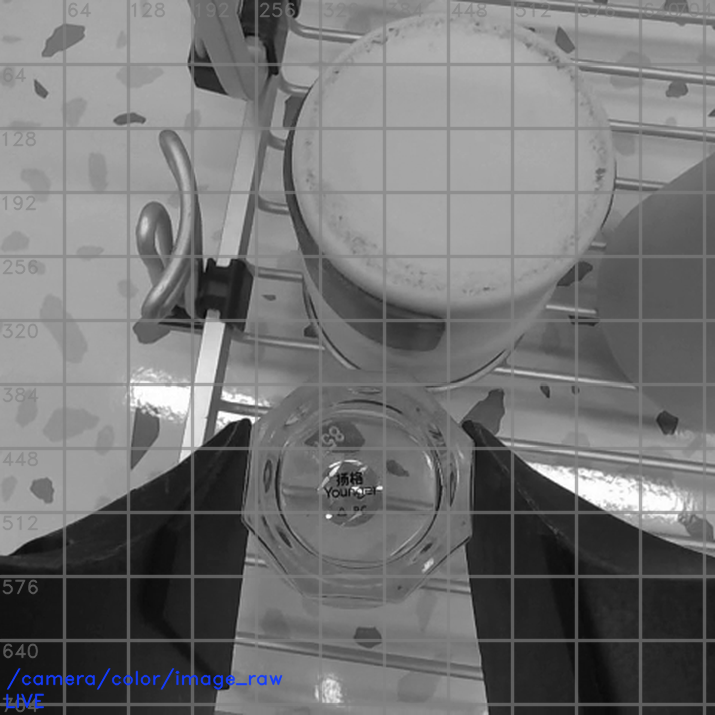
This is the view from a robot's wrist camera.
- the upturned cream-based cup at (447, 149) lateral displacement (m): right: 0.018
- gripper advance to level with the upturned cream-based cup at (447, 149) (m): 0.023
